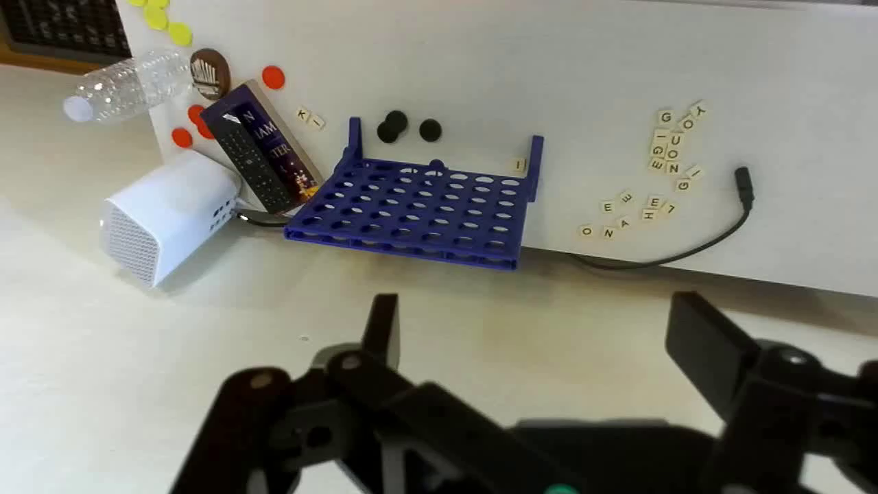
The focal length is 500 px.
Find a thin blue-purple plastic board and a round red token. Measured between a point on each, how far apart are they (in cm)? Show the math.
Thin blue-purple plastic board: pixel (428, 211), depth ≈ 60.7 cm
Round red token: pixel (272, 74), depth ≈ 72.6 cm
Difference in the image plane ≈ 30.8 cm
Depth difference = 72.6 - 60.7 = 11.9 cm
Straight-line distance = √(difference in the image plane² + depth difference²) = √(30.8² + 11.9²) = 33.0 cm
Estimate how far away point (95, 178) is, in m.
1.002
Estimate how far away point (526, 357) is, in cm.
66.0
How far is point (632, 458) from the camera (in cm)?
8.8
